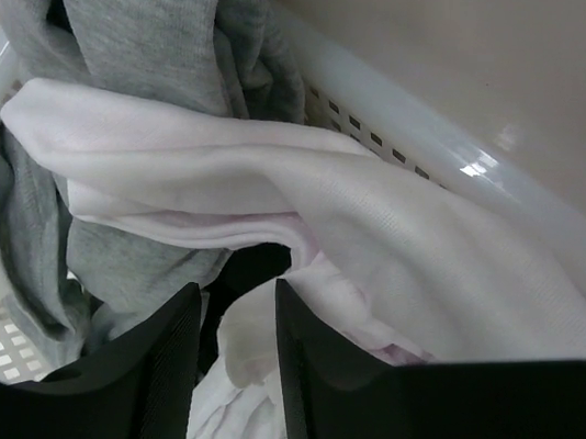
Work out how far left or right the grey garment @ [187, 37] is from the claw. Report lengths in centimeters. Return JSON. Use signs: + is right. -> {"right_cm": -1.1}
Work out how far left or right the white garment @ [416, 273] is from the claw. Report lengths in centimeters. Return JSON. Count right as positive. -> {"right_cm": 4.5}
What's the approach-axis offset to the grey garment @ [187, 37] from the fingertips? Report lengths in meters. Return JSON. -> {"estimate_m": 0.024}
